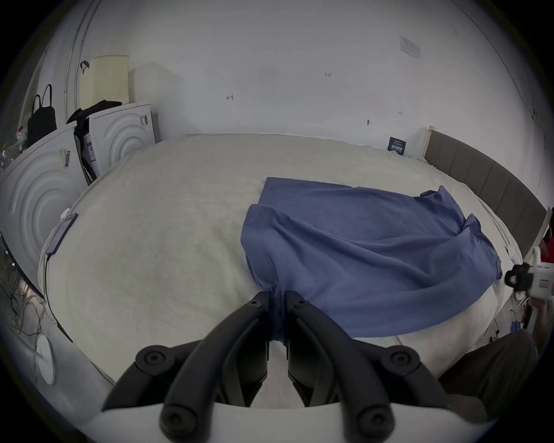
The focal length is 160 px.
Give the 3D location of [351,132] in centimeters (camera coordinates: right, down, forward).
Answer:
(54.2, -65.2, 100.3)

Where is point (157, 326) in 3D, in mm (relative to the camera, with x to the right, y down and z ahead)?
(-129, 112, 122)

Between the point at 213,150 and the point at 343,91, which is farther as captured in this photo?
the point at 343,91

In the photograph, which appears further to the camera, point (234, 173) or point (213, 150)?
point (213, 150)

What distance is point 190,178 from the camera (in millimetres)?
373

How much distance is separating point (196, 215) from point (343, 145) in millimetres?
854

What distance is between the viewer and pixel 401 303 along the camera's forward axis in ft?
0.462

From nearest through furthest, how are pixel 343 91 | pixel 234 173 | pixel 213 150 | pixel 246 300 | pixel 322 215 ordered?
pixel 246 300
pixel 322 215
pixel 234 173
pixel 213 150
pixel 343 91

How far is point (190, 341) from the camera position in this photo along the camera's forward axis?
0.119 metres

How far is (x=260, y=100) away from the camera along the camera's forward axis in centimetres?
89.7

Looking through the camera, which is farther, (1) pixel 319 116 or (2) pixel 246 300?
(1) pixel 319 116

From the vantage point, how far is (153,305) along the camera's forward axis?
13.9 centimetres

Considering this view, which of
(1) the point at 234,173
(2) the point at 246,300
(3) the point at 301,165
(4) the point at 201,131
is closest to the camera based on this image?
(2) the point at 246,300

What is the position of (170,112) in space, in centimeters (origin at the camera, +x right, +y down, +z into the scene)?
(-82.4, -84.9, 90.4)

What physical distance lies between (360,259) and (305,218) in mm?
105

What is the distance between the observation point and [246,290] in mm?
169

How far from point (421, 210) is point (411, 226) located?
0.341ft

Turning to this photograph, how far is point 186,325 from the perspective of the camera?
0.430 ft

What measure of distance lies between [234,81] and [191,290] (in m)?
1.218

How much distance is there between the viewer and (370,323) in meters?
0.134

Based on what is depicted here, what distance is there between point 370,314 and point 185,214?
31.3cm

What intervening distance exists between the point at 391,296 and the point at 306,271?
11.1 cm

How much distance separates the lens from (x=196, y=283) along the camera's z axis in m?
0.170
